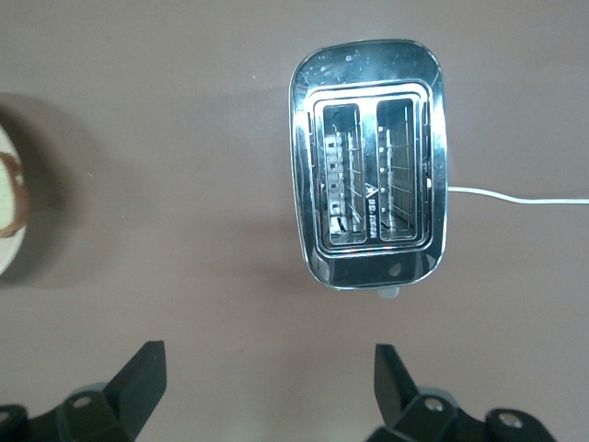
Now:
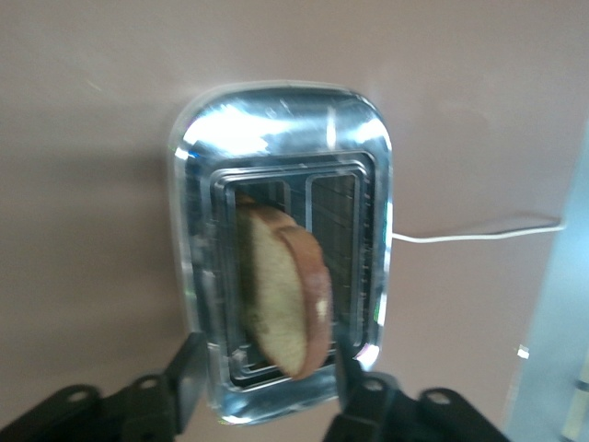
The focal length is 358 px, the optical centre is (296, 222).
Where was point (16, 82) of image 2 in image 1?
[209, 76]
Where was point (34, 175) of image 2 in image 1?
[214, 133]
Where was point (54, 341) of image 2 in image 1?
[217, 248]
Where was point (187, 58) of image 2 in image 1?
[310, 49]
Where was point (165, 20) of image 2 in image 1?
[296, 26]
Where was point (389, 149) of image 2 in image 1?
[440, 79]
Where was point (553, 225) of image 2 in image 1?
out of view
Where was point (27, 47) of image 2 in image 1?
[217, 54]
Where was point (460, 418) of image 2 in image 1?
on the gripper
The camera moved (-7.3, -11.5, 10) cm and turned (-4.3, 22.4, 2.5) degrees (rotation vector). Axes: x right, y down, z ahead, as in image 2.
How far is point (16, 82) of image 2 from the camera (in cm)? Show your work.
Match in image 1: (209, 76)
Lens distortion: small
With the camera's turn undone = (209, 76) rotated by (4.3, -22.4, -2.5) degrees = (18, 17)
Shift in y = 17 - 82 = -65 px
Pixels from centre = 17 - 222 = -205 px
Depth = (focal length × move down - pixels from centre × move ahead) / shift = (358 × (-11.5) - (-205) × 10) / (-65) = (-4117 - (-2050)) / (-65) = -2067 / (-65) = 31.8 cm
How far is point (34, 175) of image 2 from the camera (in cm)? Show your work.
Match in image 1: (214, 133)
Lens distortion: small
With the camera's turn undone = (214, 133) rotated by (4.3, -22.4, -2.5) degrees = (32, 90)
Shift in y = 90 - 175 = -85 px
Pixels from centre = 90 - 222 = -132 px
Depth = (focal length × move down - pixels from centre × move ahead) / shift = (358 × (-11.5) - (-132) × 10) / (-85) = (-4117 - (-1320)) / (-85) = -2797 / (-85) = 32.9 cm
